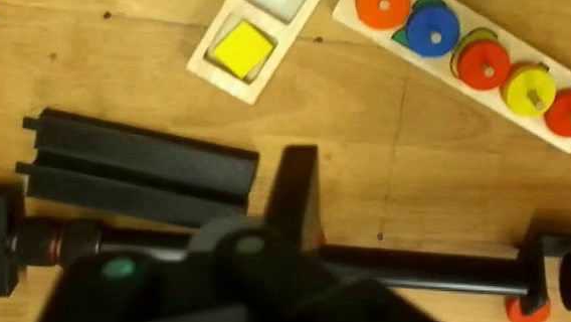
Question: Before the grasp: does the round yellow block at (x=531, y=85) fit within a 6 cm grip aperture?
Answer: yes

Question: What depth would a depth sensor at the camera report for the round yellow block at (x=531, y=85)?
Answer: 52.5 cm

